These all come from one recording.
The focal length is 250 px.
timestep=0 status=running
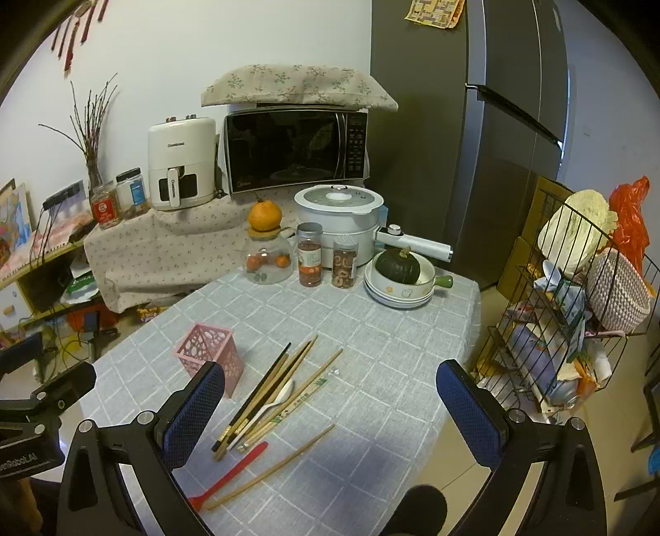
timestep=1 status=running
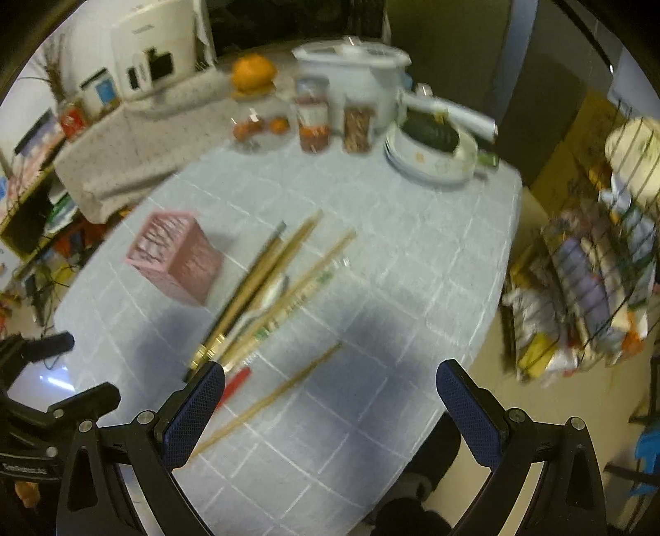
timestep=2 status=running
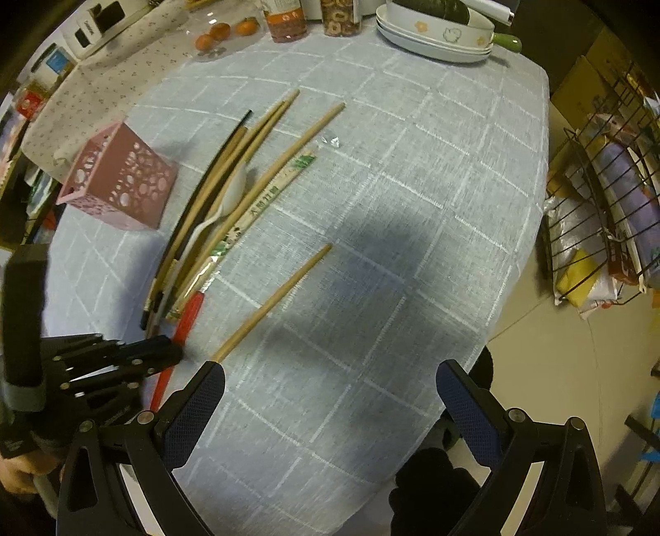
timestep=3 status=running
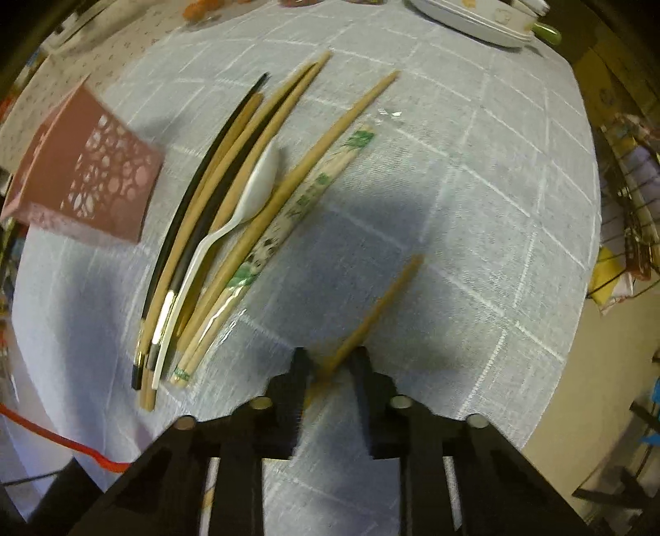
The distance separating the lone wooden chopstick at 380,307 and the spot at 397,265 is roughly 2.3 cm.
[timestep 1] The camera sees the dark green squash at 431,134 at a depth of 31.7 cm.
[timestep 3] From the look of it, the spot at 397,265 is 12.4 cm from the camera.
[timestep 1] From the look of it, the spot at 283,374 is 26.2 cm from the camera.
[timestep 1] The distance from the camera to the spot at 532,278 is 45.4 cm.
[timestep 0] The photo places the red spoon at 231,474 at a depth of 26.7 cm.
